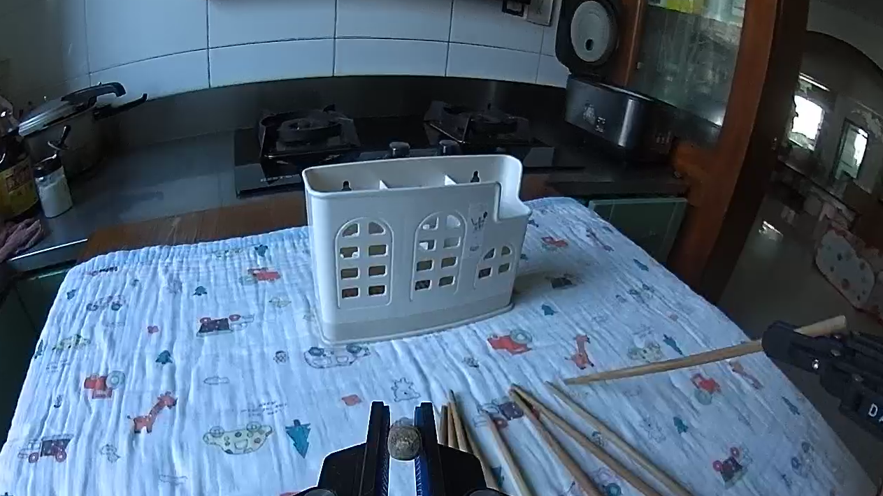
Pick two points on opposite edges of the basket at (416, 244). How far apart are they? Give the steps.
True size ≈ 15.6 cm
Edges: (412, 158), (431, 330)
Apparent size = √((431 − 412)² + (330 − 158)²) = 173 px
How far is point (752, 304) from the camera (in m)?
1.268
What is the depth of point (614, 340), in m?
0.397
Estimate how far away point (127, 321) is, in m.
0.382
